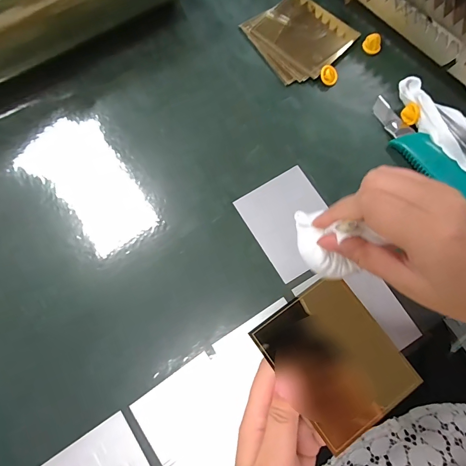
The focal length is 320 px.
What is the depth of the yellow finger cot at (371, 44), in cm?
37.2
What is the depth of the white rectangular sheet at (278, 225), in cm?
32.8
